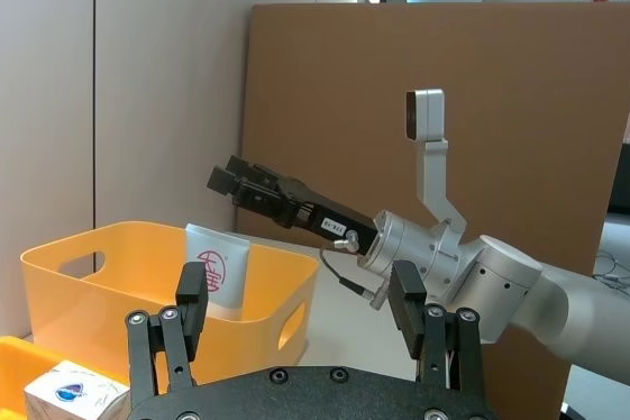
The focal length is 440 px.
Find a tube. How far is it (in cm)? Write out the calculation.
Position in the image: (219, 272)
Edges: (210, 304), (219, 231)
Span in pixels = √((219 − 210)² + (304 − 231)²) = 74 px
Physical span ≈ 6.8 cm
Depth = focal length × physical span ÷ span in pixels = 440 × 6.8 ÷ 74 = 40.4 cm
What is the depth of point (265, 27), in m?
0.955
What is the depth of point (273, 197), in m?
0.354
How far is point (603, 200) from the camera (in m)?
0.762
